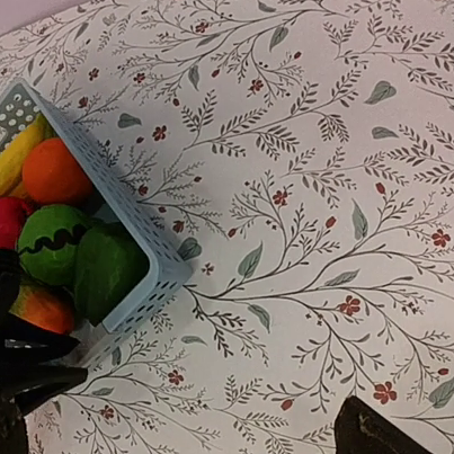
Operator: After a horizontal flip of this photo, the gripper would be on which side of the green toy watermelon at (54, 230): right or left?
Robot: Left
Operator: The green toy watermelon gets reached by a sideways scan starting at the image centre if the scan goes which way, left or right?
Robot: Left
